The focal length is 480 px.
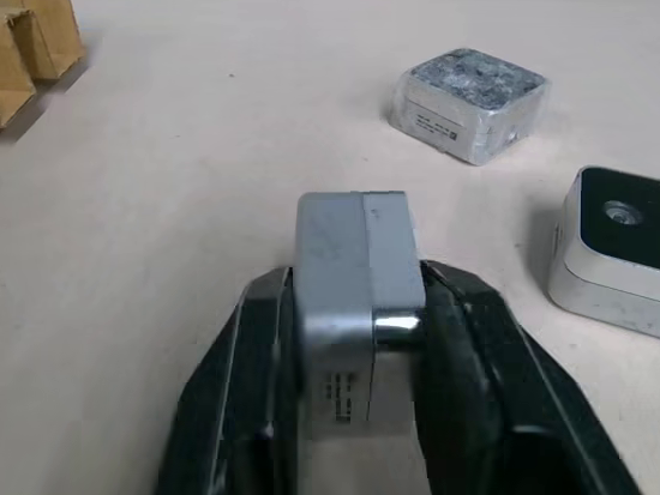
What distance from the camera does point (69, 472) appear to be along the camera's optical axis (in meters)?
0.092

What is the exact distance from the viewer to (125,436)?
0.098 meters

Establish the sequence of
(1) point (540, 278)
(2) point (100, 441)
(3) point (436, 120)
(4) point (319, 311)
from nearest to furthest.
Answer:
1. (4) point (319, 311)
2. (2) point (100, 441)
3. (1) point (540, 278)
4. (3) point (436, 120)

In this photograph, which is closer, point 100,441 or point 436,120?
point 100,441

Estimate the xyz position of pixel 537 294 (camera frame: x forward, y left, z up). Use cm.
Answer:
(13.2, -5.6, -1.3)

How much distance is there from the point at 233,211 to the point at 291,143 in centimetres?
4.4

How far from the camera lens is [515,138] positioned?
0.184m

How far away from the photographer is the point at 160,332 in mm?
117

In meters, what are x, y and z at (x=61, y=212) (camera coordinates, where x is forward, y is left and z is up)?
(0.145, 0.085, 0.011)

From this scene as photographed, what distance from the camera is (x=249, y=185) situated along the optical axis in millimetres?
161

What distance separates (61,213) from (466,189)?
133 mm

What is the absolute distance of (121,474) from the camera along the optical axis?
92 millimetres

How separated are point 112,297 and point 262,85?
0.418 ft

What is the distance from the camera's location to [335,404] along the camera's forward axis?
0.084 metres

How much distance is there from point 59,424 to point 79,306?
33 mm

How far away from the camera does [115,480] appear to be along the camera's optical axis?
9.2 cm

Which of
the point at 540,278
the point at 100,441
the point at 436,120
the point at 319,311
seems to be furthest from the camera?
the point at 436,120

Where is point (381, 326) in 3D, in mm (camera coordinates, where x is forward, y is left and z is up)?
(75, -8, -12)

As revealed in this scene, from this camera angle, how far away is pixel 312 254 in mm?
85

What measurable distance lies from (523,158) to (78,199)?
157 mm

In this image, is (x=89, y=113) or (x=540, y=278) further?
(x=89, y=113)

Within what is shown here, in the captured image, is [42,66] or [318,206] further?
[42,66]
